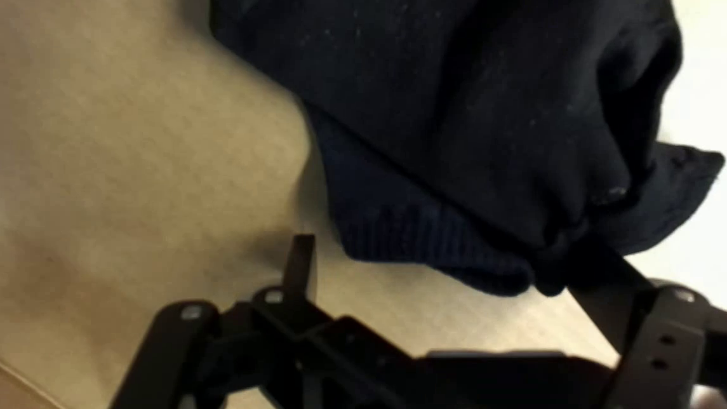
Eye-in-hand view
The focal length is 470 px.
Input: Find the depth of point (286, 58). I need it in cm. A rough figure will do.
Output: about 15 centimetres
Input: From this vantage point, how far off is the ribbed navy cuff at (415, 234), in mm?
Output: about 154 millimetres
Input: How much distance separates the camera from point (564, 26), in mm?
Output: about 135 millimetres
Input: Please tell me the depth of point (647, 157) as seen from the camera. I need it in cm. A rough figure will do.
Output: about 14 centimetres
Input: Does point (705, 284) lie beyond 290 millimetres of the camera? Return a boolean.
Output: false
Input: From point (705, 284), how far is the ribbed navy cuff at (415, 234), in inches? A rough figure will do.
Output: about 4 inches
